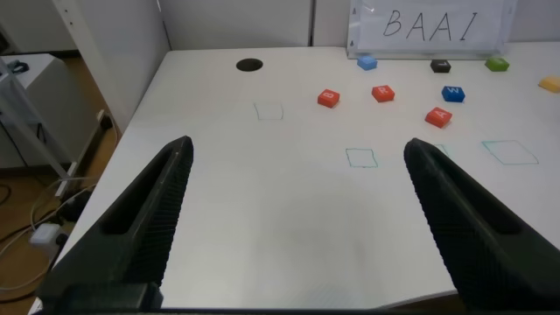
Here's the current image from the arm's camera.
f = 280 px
Comparing the spot at pixel (423, 81) and the spot at pixel (56, 78), the smaller distance from the camera belongs to the spot at pixel (423, 81).
From where the picture was taken, the spot at pixel (255, 238) is about 33.2 cm away.
The camera sees the spot at pixel (421, 184) at a depth of 11.0 cm.
